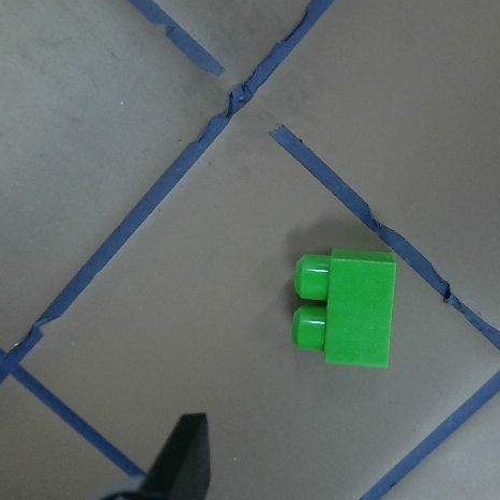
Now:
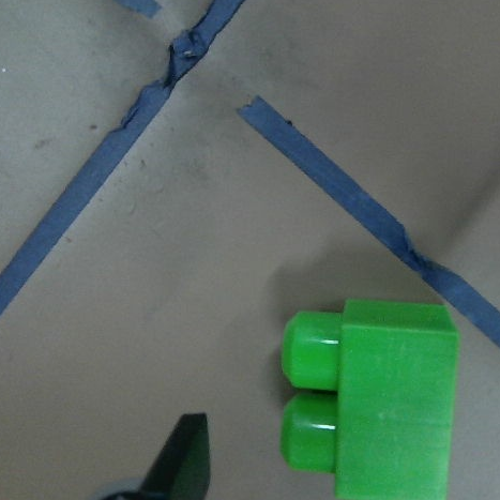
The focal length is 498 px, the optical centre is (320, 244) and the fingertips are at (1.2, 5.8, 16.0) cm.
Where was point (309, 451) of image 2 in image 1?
[309, 336]
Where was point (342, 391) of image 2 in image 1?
[329, 298]
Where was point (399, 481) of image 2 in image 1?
[361, 350]
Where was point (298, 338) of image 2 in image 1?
[304, 269]
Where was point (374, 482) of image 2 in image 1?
[347, 351]
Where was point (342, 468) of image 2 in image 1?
[328, 344]
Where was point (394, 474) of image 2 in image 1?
[358, 346]
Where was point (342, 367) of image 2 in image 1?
[329, 284]
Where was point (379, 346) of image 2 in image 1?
[351, 271]
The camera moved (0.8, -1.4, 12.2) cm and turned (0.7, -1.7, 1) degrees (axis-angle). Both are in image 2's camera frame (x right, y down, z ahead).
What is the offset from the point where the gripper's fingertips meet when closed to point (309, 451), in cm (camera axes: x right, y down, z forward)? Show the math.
In image 1: (309, 336)
Lens distortion: small
Corrected for the turn = (309, 336) rotated by (-0.7, 1.7, -1) degrees = (325, 342)
Disparity in y = 342 - 451 = -109 px
Pixels from centre = 342 - 244 = 98 px
Depth = (focal length * move down - pixels from centre * move ahead) / disparity = (498 * (-1.4) - 98 * 12.2) / (-109) = (-697.2 - 1195.6) / (-109) = -1892.8 / (-109) = 17.4 cm
Right of the camera = (x - centre x) * depth / focal length = (309 - 320) * 17.4 / 498 = -0.4 cm
Down from the camera = (y - centre y) * depth / focal length = (451 - 244) * 17.4 / 498 = 7.2 cm
From the fingertips = (right, down, depth) - fingertips = (-0.4, 7.2, 17.4) - (1.2, 5.8, 16.0) = (-1.6, 1.4, 1.4) cm
Between the fingers? maybe
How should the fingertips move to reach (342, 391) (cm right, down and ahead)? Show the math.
In image 1: (329, 298)
Lens distortion: small
Corrected for the turn = (329, 298) rotated by (-0.7, 1.7, -1) degrees = (345, 304)
Disparity in y = 304 - 391 = -87 px
Pixels from centre = 304 - 244 = 60 px
Depth = (focal length * move down - pixels from centre * move ahead) / disparity = (498 * (-1.4) - 60 * 12.2) / (-87) = (-697.2 - 732) / (-87) = -1429.2 / (-87) = 16.4 cm
Right of the camera = (x - centre x) * depth / focal length = (342 - 320) * 16.4 / 498 = 0.7 cm
Down from the camera = (y - centre y) * depth / focal length = (391 - 244) * 16.4 / 498 = 4.8 cm
From the fingertips = (right, down, depth) - fingertips = (0.7, 4.8, 16.4) - (1.2, 5.8, 16.0) = (-0.5, -1.0, 0.4) cm
Between the fingers? yes
